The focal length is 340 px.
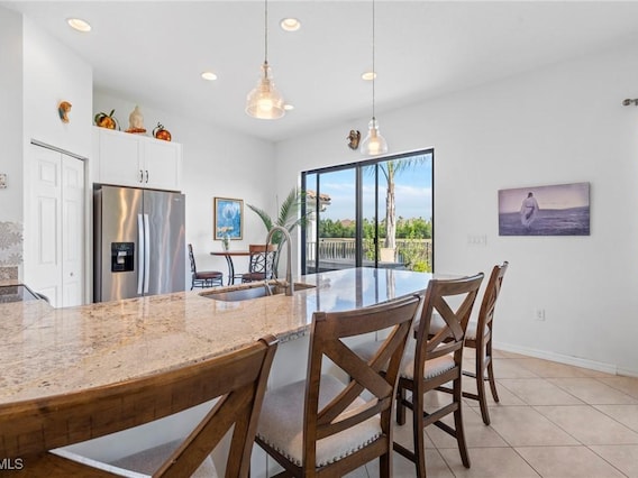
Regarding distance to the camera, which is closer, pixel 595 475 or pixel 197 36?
pixel 595 475

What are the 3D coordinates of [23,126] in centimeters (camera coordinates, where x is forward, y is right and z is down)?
(244, -220, -84)

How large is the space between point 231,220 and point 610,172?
15.0 ft

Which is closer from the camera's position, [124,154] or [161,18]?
[161,18]

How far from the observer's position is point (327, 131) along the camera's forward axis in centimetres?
524

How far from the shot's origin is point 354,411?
1.12 meters

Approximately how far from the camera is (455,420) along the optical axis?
1.78 metres

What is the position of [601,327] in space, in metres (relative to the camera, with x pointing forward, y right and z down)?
(3.12, 2.49, 0.78)

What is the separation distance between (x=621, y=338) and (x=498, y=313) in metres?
0.97

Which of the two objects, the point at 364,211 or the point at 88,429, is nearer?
the point at 88,429

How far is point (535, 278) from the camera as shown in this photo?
3.47 metres

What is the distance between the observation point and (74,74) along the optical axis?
299 cm

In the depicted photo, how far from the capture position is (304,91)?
3.86 m

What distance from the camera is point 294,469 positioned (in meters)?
1.02

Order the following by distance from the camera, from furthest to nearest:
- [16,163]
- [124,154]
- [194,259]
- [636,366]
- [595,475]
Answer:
[194,259], [124,154], [636,366], [16,163], [595,475]

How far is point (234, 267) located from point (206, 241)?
630 millimetres

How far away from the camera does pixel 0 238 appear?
7.65 feet

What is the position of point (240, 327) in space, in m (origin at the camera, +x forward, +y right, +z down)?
(1.14, -0.27, 0.30)

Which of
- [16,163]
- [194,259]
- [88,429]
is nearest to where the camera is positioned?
[88,429]

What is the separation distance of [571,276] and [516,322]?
68 cm

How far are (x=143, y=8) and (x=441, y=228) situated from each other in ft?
11.7

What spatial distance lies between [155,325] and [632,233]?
370cm

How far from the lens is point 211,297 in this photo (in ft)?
5.98
